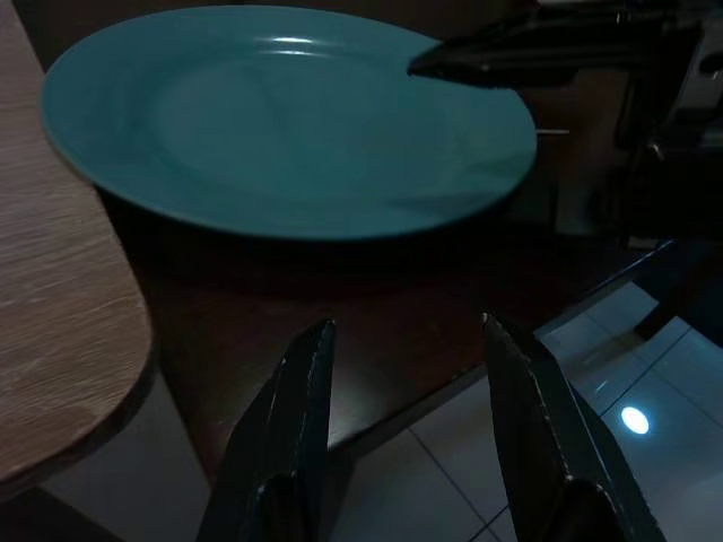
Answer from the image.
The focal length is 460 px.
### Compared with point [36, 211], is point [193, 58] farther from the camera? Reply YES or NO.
YES

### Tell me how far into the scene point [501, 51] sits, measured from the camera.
144 mm

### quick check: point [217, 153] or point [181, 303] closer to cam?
point [181, 303]

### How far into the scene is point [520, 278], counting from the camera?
175 mm

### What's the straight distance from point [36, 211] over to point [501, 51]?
154 mm

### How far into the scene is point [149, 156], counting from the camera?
175 mm

